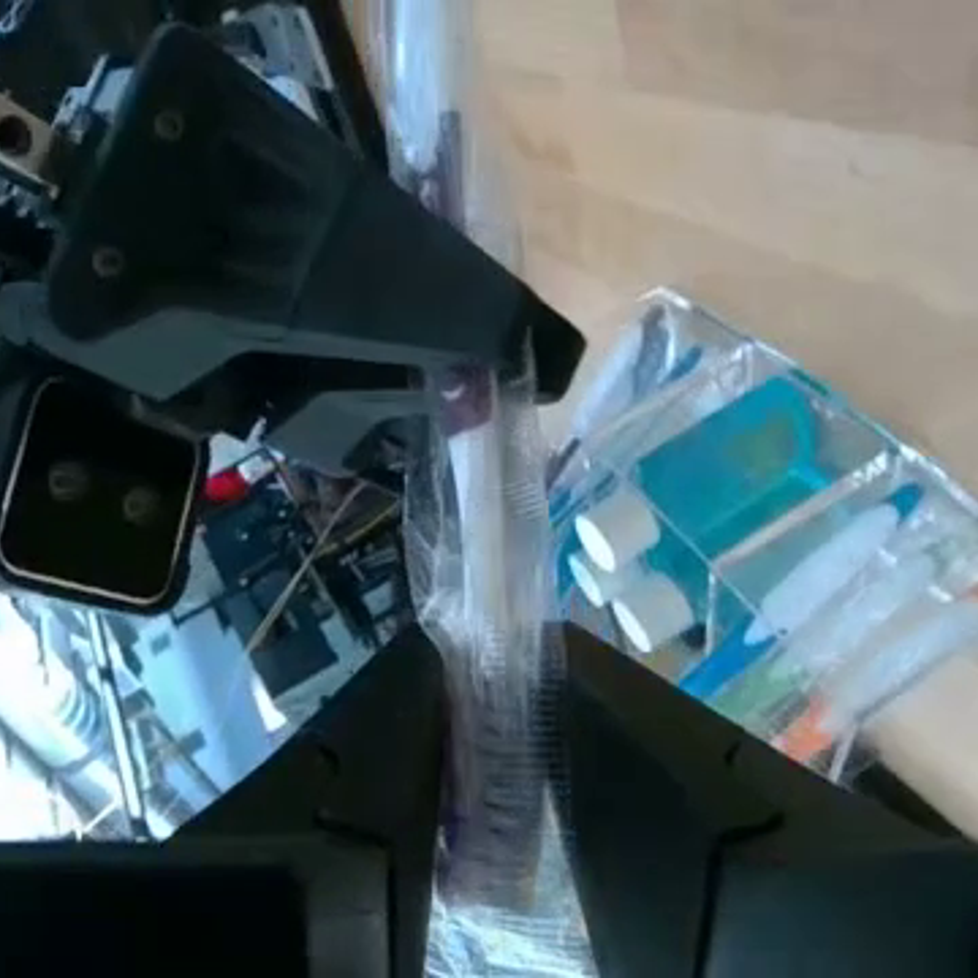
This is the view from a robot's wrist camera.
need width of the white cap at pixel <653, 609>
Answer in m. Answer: Approximately 0.024m
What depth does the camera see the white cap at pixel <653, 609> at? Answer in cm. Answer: Approximately 30.6cm
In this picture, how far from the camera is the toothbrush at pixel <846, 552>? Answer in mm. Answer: Approximately 268mm
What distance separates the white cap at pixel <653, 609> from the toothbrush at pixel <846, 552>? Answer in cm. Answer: Approximately 6.6cm
